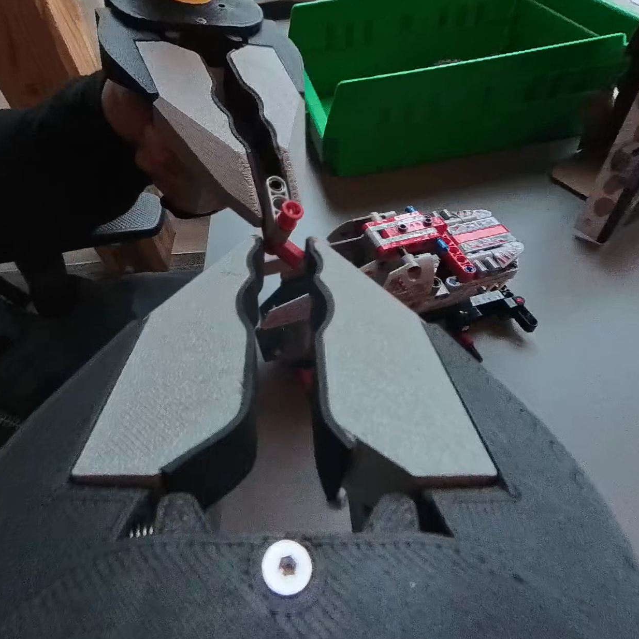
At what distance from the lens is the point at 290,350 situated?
0.264 metres

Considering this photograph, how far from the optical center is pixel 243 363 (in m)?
0.084

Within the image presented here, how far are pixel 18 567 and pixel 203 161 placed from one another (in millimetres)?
127

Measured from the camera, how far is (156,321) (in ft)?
0.304

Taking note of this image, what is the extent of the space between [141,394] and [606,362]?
1.001ft

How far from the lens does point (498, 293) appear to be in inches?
11.73

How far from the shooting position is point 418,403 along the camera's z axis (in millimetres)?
80

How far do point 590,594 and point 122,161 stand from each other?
341mm

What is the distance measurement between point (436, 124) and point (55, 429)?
40.3 centimetres

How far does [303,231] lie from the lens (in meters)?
0.375

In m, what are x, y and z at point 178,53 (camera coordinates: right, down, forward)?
(-0.062, -0.116, 0.166)

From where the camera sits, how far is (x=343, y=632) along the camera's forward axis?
0.159ft

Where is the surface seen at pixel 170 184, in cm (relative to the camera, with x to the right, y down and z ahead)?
(-8.8, -8.0, 23.0)

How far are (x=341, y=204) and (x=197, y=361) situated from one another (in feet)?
1.104

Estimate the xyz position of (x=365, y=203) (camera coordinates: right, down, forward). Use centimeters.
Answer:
(4.1, -11.2, 39.3)

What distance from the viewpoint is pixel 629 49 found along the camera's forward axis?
0.347m

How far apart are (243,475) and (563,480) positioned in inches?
2.07

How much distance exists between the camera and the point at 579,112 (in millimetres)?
413
